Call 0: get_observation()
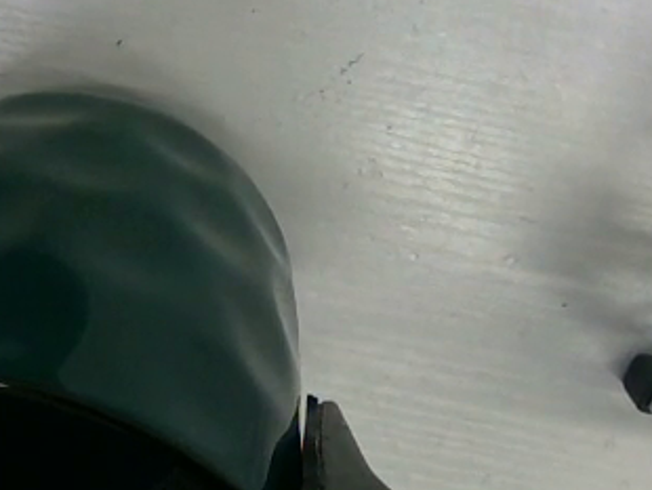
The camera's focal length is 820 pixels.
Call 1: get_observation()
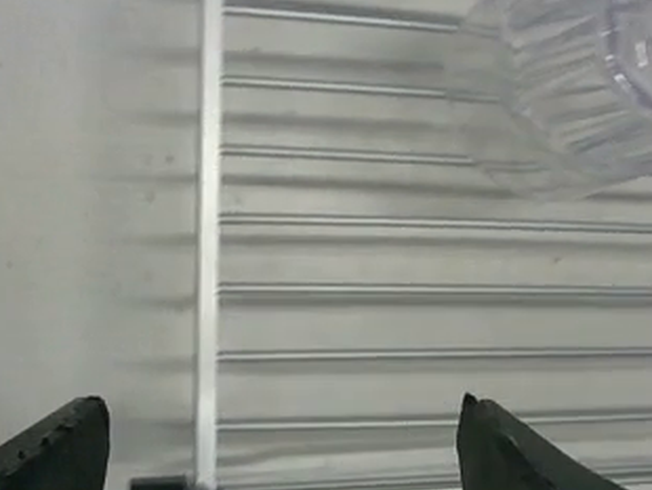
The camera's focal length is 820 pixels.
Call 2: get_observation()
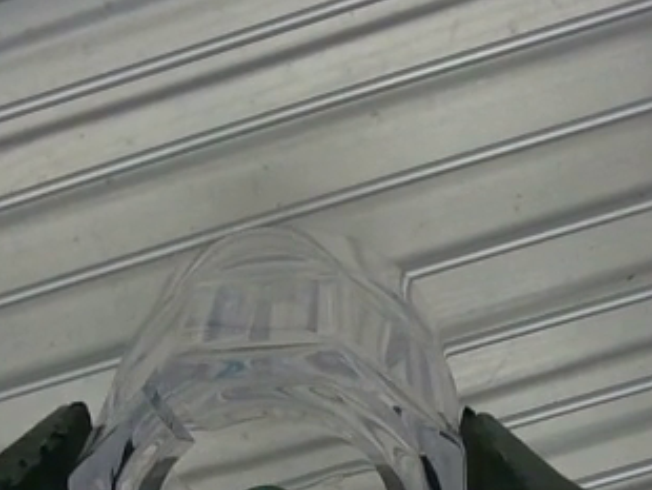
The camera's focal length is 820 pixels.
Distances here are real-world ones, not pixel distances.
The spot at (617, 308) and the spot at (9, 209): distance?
193 millimetres

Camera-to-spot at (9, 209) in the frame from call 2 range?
253 millimetres

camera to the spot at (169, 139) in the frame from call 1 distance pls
323 millimetres

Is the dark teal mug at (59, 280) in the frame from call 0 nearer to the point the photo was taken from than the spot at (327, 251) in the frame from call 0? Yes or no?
yes

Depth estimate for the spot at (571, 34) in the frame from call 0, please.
167 millimetres

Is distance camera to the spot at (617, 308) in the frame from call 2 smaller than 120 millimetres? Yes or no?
no

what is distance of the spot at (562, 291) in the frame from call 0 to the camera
192 millimetres

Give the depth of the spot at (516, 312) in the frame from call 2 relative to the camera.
260 millimetres

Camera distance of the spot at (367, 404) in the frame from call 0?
203 millimetres

